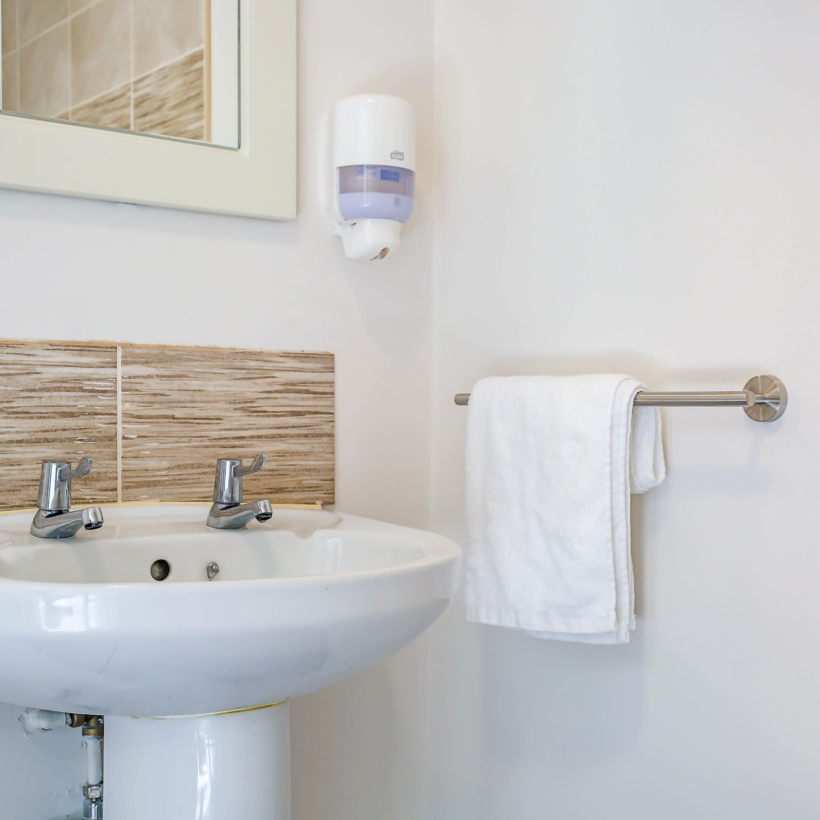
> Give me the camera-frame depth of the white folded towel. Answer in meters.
roughly 1.36 m
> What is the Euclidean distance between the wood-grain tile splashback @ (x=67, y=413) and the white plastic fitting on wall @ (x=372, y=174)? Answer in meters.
roughly 0.47 m
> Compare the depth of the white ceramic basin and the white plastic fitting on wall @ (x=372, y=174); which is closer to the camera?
the white ceramic basin
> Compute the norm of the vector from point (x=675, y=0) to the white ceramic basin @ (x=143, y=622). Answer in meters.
roughly 0.92 m
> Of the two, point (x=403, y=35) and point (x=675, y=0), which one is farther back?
point (x=403, y=35)
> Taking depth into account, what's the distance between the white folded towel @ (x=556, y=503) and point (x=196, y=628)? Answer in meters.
roughly 0.52 m
